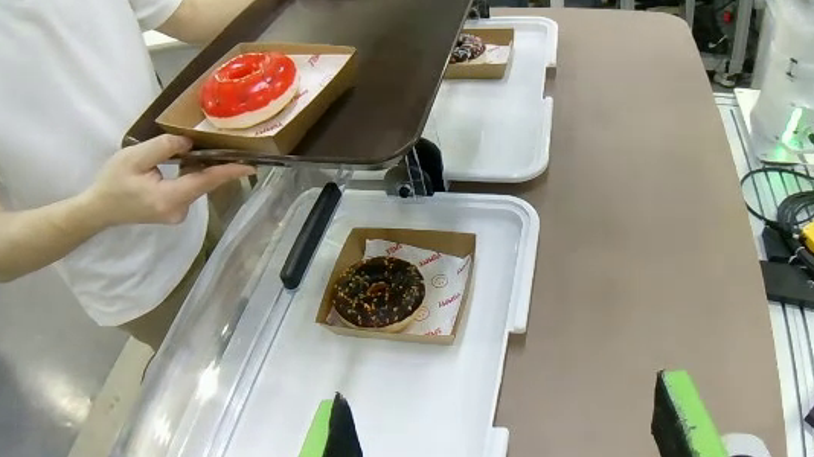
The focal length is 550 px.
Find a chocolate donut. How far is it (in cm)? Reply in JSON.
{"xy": [380, 293], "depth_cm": 54.7}
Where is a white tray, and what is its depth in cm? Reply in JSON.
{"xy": [491, 125], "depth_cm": 75.2}
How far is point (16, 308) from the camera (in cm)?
184.0
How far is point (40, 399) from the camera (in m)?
1.527
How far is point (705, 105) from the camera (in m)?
0.762
